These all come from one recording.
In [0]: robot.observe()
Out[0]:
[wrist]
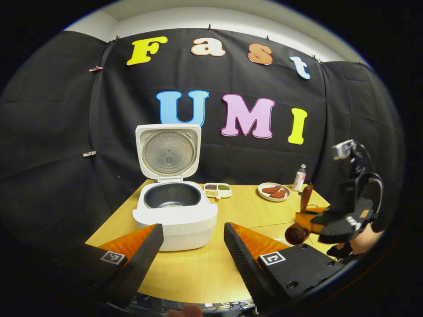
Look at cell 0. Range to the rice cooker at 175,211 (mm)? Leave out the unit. 329
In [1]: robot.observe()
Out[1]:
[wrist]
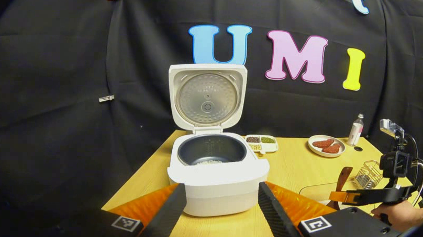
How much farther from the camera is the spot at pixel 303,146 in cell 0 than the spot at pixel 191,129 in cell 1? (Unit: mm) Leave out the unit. 333
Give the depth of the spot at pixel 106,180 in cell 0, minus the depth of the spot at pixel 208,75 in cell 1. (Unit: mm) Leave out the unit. 328
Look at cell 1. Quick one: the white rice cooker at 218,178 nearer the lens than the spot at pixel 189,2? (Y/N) Y
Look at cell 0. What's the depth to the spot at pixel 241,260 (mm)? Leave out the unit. 79
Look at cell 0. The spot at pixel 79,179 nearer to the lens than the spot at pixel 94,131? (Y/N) Y
